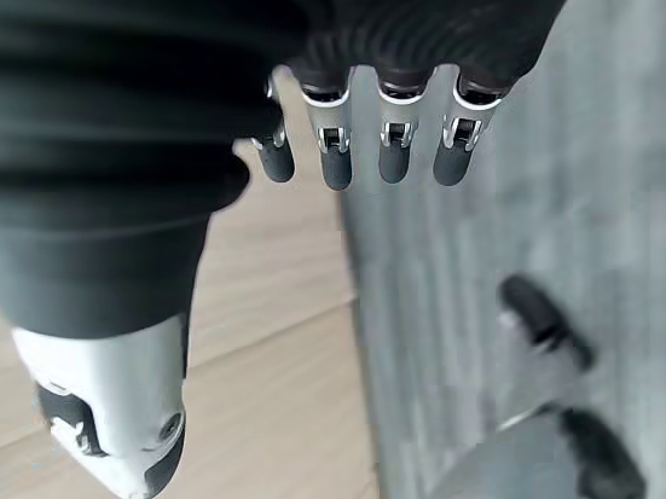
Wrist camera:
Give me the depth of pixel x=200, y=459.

51.3 centimetres

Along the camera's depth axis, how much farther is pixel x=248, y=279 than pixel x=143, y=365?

52.3 centimetres

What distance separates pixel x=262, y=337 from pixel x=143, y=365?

56.7 centimetres

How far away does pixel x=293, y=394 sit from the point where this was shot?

66.8 centimetres

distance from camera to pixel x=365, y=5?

6.2 centimetres

